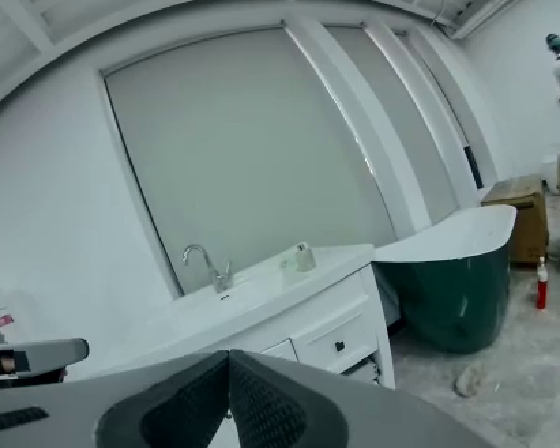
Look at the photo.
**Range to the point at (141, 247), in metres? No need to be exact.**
Estimated at 0.89 metres.

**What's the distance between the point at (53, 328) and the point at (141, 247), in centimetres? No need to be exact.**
It's about 77 centimetres.

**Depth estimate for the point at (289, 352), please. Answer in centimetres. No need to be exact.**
Close to 57 centimetres.

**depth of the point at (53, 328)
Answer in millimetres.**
It's roughly 624 millimetres from the lens.

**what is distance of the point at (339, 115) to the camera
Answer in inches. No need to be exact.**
It's about 63 inches away.

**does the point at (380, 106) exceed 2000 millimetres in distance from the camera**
no

